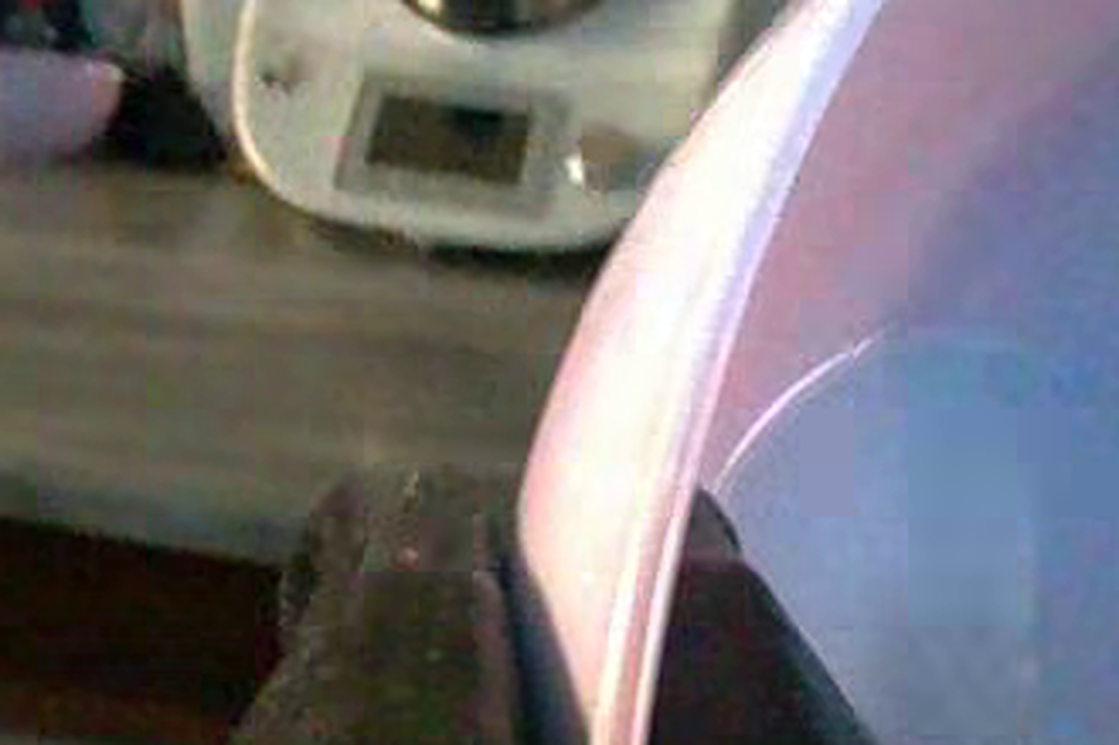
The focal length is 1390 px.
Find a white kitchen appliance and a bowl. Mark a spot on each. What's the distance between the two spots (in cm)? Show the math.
White kitchen appliance: at (518, 141), depth ≈ 78.6 cm
Bowl: at (28, 107), depth ≈ 90.2 cm
Offset in the image plane ≈ 30.9 cm
Depth offset = 90.2 - 78.6 = 11.6 cm
Distance = sqrt(offset in the image plane^2 + depth offset^2) = sqrt(30.9^2 + 11.6^2) = 33.0 cm
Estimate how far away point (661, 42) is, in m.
0.802
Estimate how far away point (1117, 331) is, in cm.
13.3
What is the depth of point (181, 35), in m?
1.017
